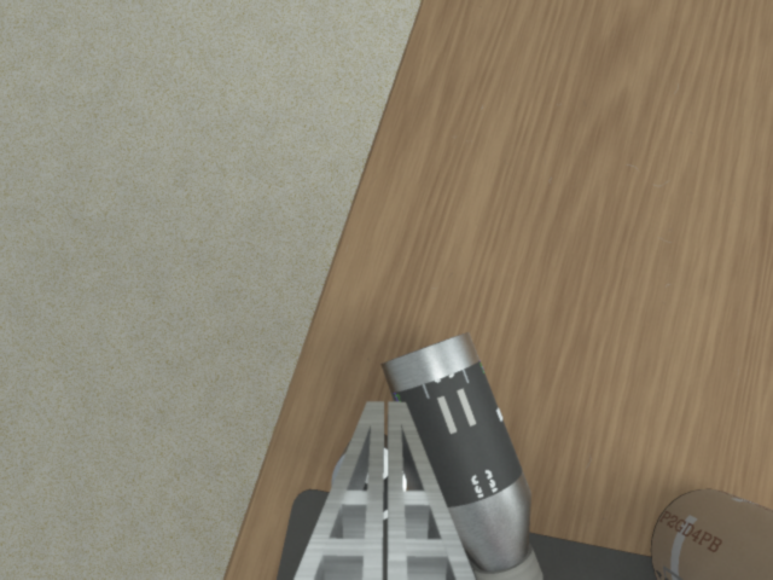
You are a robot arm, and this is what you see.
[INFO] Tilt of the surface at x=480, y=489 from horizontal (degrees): 3
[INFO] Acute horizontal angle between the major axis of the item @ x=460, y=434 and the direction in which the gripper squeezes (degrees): 70
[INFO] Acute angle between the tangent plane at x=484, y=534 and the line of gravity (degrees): 62
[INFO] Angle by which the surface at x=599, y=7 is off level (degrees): 0
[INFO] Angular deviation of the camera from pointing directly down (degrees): 9
